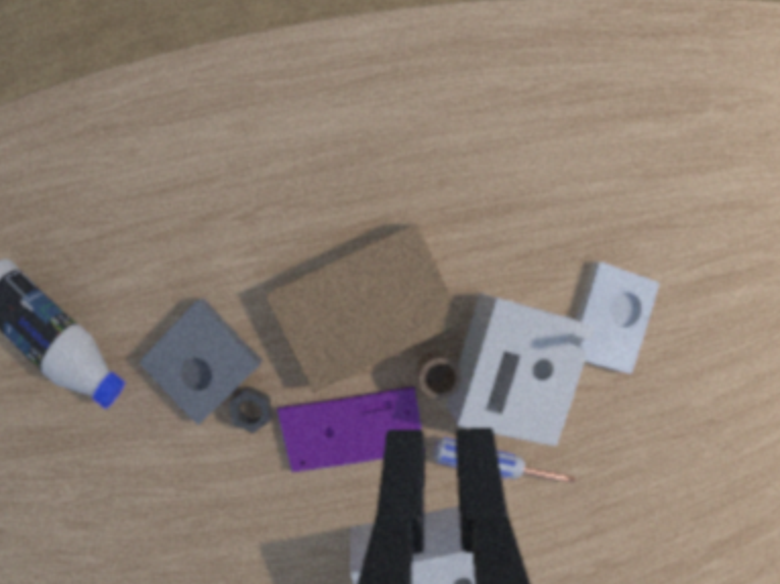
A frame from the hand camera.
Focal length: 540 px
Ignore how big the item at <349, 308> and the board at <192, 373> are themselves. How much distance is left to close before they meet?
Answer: Approximately 0.031 m
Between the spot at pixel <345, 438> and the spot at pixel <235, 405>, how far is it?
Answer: Approximately 0.094 m
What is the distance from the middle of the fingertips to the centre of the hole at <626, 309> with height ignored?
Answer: Approximately 0.217 m
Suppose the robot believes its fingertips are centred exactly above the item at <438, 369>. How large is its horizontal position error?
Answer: Approximately 0.081 m
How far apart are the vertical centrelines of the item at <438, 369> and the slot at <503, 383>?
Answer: Approximately 0.044 m
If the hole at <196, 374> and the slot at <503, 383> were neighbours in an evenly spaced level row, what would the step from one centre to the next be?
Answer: Approximately 0.240 m
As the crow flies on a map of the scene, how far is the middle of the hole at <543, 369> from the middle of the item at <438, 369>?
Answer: Approximately 0.076 m
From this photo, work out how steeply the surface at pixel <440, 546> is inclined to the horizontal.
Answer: Approximately 89 deg
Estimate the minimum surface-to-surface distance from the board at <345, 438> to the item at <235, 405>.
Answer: Approximately 0.006 m
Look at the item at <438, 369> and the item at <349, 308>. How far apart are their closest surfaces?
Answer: Approximately 0.015 m
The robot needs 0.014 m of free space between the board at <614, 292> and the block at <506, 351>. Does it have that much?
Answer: No
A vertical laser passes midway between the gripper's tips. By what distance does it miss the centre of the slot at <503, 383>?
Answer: Approximately 0.113 m
